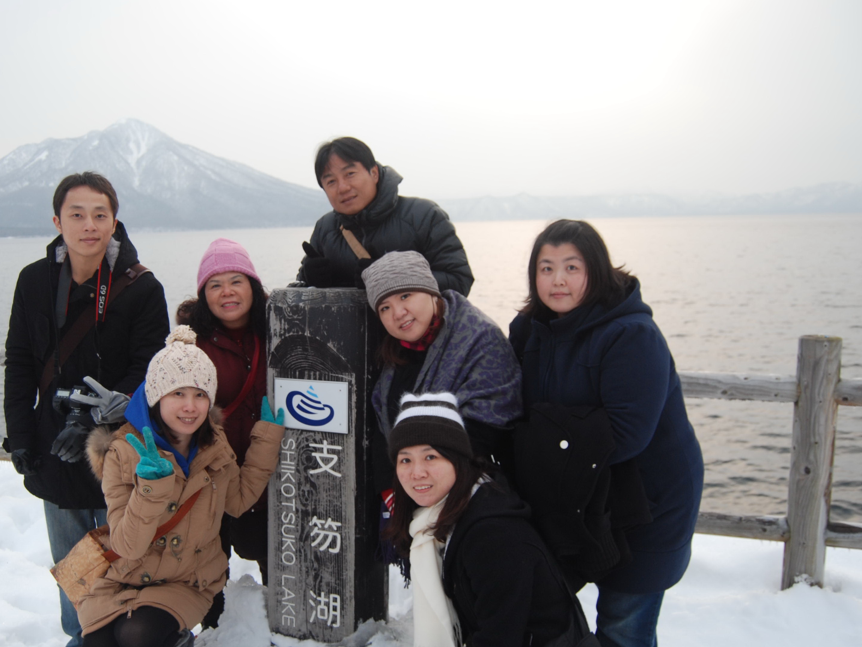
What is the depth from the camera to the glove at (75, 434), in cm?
252.7
